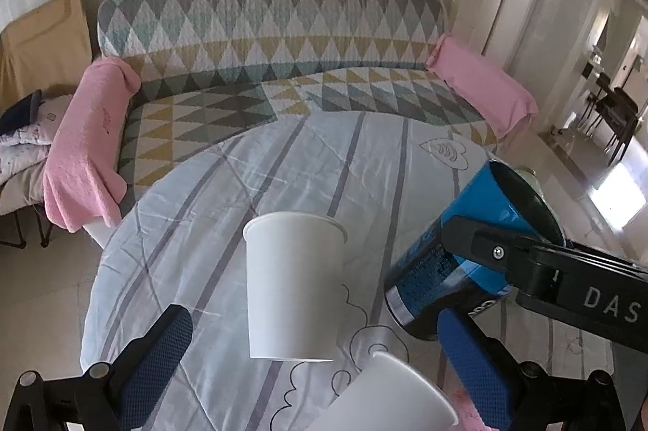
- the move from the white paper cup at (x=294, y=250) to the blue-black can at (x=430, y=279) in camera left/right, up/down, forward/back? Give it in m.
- 0.078 metres right / 0.016 metres down / 0.017 metres back.
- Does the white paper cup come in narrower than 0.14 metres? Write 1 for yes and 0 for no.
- 1
